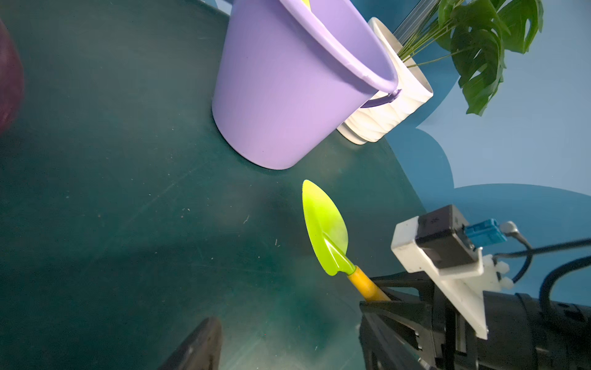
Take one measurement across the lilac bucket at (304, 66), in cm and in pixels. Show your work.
True size ≈ 23.7 cm
Edges: (213, 116), (362, 18)
Size in the image = √((362 - 213)² + (116 - 18)²) = 178 px
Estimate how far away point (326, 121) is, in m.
0.236
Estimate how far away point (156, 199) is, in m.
0.202
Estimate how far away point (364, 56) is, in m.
0.283
